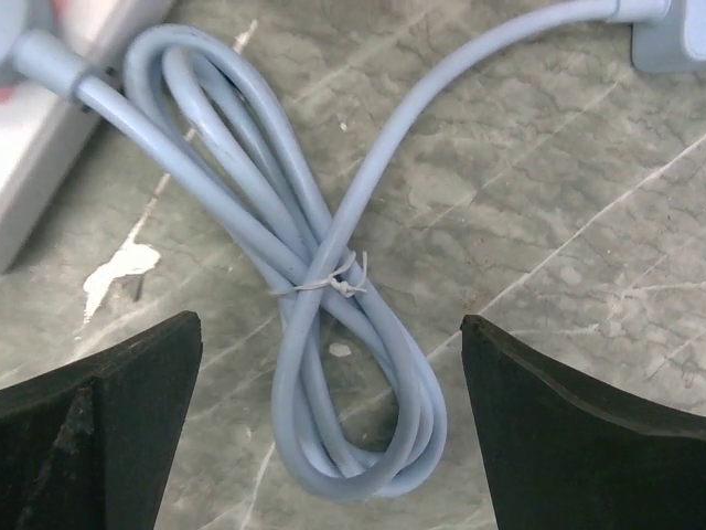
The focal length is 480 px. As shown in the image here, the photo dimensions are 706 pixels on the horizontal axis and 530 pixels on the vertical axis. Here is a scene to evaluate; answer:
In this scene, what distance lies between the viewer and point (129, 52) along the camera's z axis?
0.132 meters

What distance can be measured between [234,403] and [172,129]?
10.0cm

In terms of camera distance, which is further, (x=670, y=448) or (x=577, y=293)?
(x=577, y=293)

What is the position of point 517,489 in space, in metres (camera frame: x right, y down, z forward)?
(0.034, 0.046, 0.099)

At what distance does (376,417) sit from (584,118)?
0.466ft

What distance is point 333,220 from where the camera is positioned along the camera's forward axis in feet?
0.481

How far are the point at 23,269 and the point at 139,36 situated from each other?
86mm

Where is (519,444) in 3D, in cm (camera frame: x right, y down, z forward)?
(3.4, 3.7, 9.9)

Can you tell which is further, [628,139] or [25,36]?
[628,139]

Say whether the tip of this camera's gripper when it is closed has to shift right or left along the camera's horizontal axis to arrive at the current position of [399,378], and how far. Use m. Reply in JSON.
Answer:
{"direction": "right", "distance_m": 0.023}

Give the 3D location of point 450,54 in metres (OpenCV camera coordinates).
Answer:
(0.032, -0.070, 0.158)

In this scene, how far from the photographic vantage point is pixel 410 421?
15.8cm

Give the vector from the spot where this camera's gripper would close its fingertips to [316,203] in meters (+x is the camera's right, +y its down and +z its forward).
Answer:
(-0.004, -0.037, 0.001)

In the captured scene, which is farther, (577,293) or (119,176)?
(577,293)

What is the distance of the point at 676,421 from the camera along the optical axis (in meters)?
0.069

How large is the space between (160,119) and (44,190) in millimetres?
44

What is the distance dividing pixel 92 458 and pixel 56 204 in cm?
10.2

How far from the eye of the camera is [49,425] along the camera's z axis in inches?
2.91

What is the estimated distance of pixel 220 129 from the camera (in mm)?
134

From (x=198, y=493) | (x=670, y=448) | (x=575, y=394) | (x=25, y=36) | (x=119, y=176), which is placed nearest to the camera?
(x=670, y=448)

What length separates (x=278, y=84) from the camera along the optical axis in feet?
0.534

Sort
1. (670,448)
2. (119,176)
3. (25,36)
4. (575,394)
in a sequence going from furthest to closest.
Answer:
(119,176) > (25,36) > (575,394) > (670,448)

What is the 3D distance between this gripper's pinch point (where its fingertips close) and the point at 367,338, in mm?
20

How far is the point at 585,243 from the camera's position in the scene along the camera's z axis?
0.194m

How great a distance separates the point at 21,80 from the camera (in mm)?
119

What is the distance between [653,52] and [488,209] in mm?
81

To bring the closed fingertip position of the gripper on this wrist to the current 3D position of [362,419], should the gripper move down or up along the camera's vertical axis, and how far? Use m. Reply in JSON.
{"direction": "down", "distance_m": 0.043}
